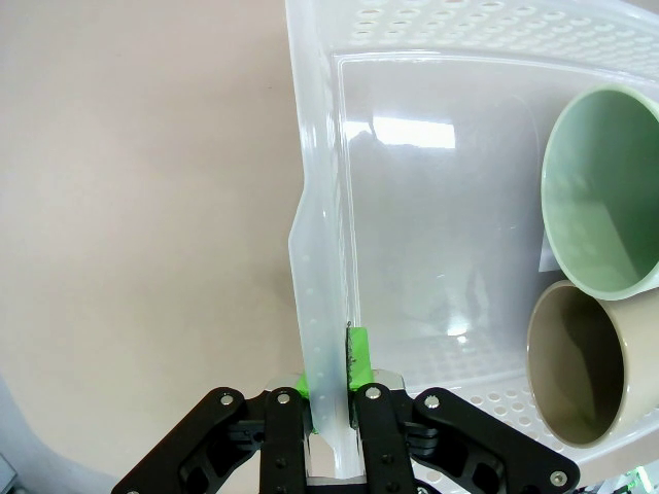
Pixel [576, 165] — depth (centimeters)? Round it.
Roughly 17 centimeters.
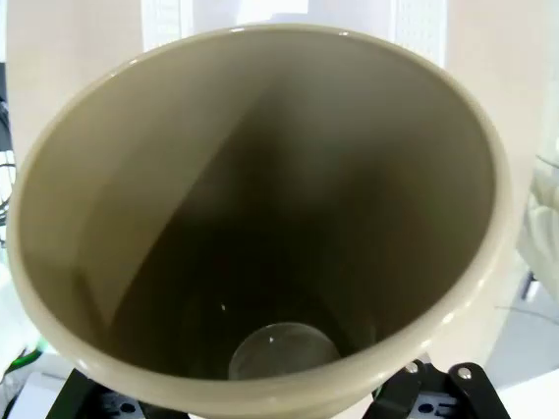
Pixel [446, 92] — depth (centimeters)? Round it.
Roughly 7 centimeters.
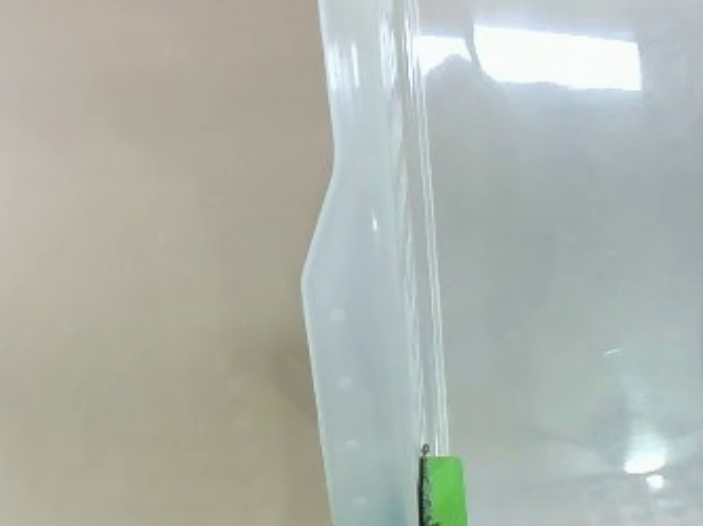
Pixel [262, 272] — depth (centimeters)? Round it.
Roughly 21 centimeters.
